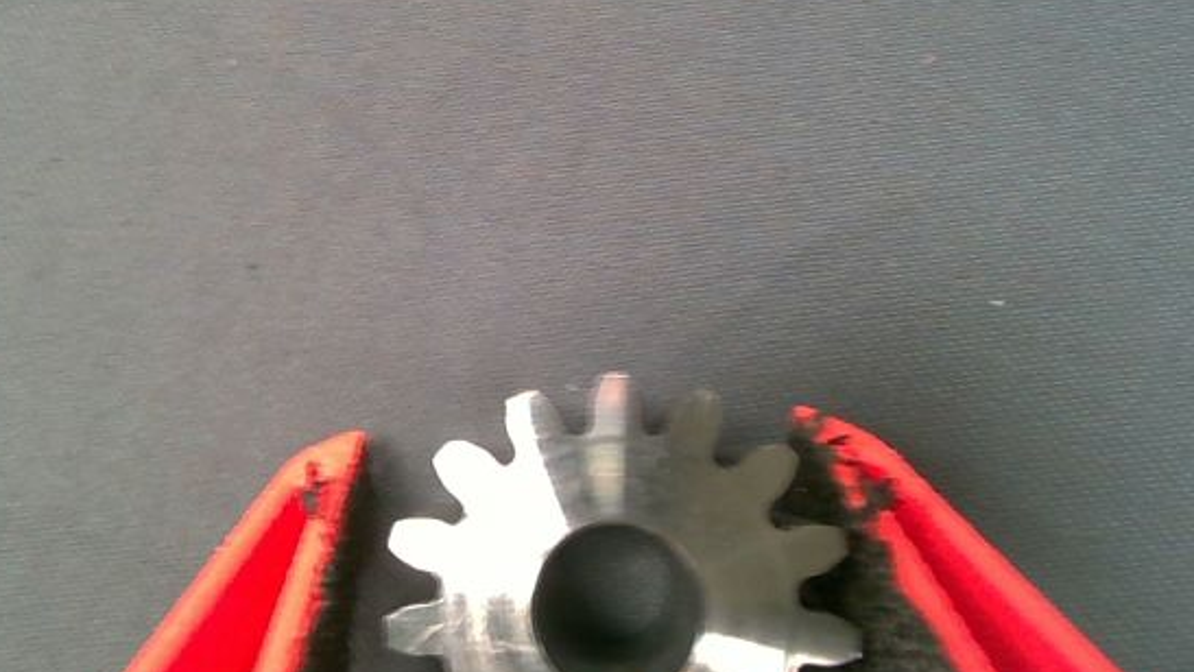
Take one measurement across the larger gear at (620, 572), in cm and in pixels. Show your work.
True size: about 3.4 cm
Edges: (428, 572), (819, 572)
Size in pixels = 819 - 428 = 391 px
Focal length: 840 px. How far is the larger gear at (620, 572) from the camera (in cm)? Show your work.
Depth = focal length * true size / size in pixels = 840 * 3.4 / 391 = 7.3 cm
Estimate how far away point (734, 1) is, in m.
0.106
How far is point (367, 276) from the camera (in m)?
0.104
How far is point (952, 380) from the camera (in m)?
0.096
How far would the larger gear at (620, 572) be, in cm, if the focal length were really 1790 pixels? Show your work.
Depth = focal length * true size / size in pixels = 1790 * 3.4 / 391 = 15.6 cm
